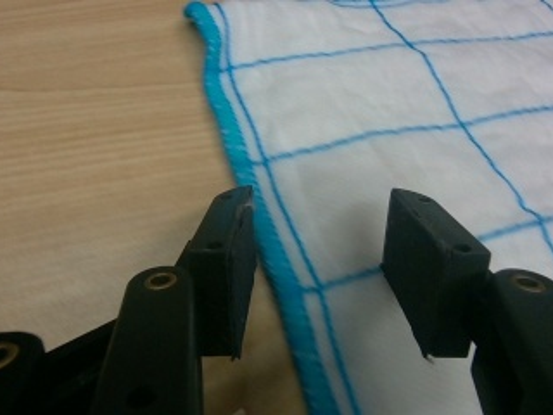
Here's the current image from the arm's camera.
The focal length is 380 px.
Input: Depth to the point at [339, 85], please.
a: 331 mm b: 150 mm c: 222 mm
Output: b: 150 mm
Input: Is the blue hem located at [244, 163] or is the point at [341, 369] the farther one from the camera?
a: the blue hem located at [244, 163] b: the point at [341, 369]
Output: a: the blue hem located at [244, 163]
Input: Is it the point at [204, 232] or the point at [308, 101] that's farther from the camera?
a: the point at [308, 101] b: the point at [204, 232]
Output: a: the point at [308, 101]
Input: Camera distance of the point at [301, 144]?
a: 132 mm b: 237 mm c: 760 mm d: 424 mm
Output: a: 132 mm
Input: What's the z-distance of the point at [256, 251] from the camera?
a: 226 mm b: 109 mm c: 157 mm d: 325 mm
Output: b: 109 mm
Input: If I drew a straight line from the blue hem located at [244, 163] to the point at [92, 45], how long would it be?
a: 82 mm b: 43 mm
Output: a: 82 mm
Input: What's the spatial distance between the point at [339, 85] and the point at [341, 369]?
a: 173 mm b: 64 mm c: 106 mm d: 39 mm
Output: c: 106 mm
